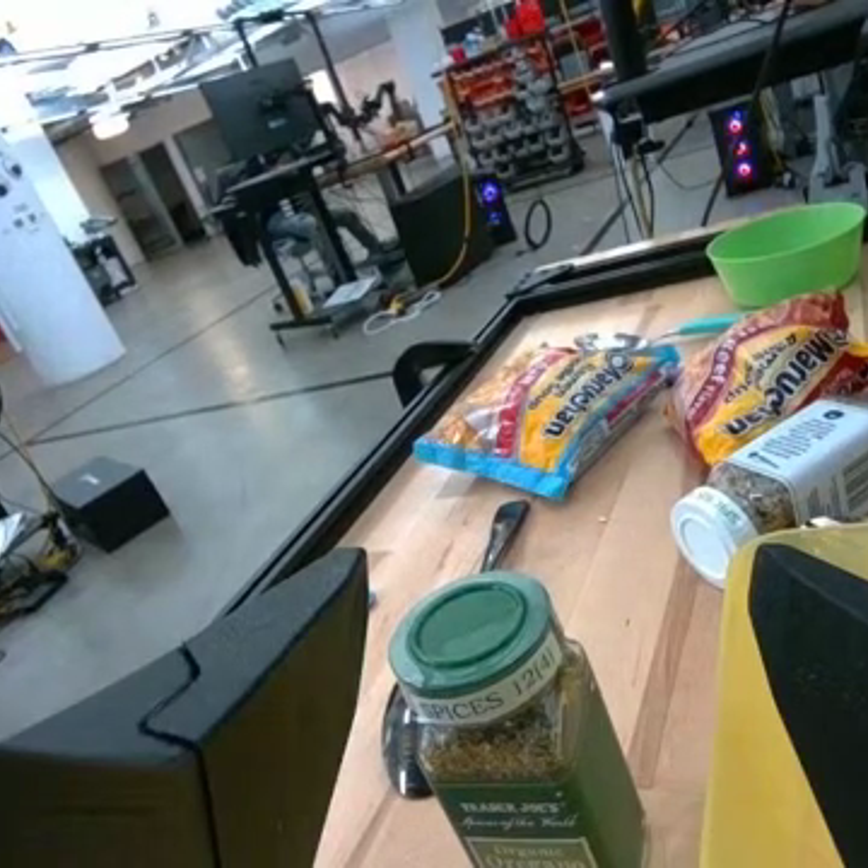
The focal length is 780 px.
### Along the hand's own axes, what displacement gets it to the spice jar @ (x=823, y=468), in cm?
right: 12.9 centimeters, down: 6.7 centimeters, forward: 20.7 centimeters

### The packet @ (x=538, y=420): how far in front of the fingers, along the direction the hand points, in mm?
347 millimeters

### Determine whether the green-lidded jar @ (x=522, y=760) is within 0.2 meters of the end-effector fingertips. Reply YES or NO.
YES

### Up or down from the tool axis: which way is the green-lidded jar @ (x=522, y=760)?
down

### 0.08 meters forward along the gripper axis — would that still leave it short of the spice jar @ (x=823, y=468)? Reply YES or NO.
YES

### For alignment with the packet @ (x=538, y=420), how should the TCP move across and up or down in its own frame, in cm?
right: 1.8 centimeters, down: 9.2 centimeters

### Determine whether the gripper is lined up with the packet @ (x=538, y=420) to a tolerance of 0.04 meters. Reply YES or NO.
NO

